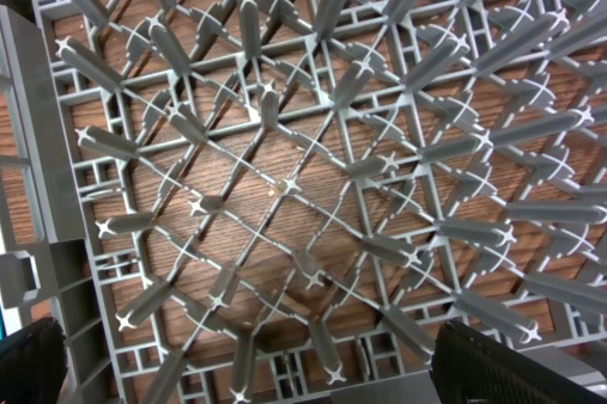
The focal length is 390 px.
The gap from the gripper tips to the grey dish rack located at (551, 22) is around 0.234 meters.
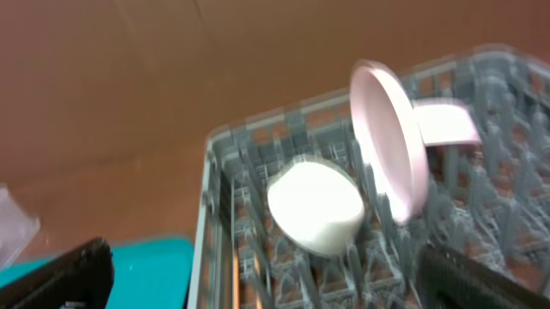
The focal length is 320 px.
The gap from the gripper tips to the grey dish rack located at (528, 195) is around 0.405 meters.
